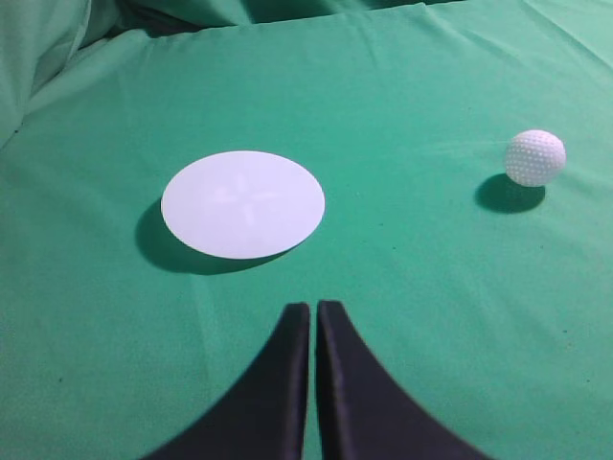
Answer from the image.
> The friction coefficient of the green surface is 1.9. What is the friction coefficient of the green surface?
It is 1.9.
> Based on this photo, what's the distance between the flat white round plate at pixel <242, 204> and the ball at pixel <533, 156>? Measure in cm. Roughly is fine.
20 cm.
> Find the distance between point <220, 333> and the camera. Measure in cm. Roughly is fine.
27 cm.
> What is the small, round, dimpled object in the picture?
It looks like a golf ball.
> which of the ball at pixel <533, 156> and point <9, 103> does the camera see from farther away
Point <9, 103>.
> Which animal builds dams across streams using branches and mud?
The beaver builds dams from branches and mud.
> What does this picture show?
It shows a white plate and a pale dimpled ball on a green surface.
> Quick one: depth of the flat white round plate at pixel <242, 204>? Measure in cm. Roughly is fine.
34 cm.
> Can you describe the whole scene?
A flat white plate lies on a green cloth-like surface, with a pale dimpled ball off to the right. A dark, narrow shape pokes up from the bottom edge of the view. The rest of the surface is mostly empty.
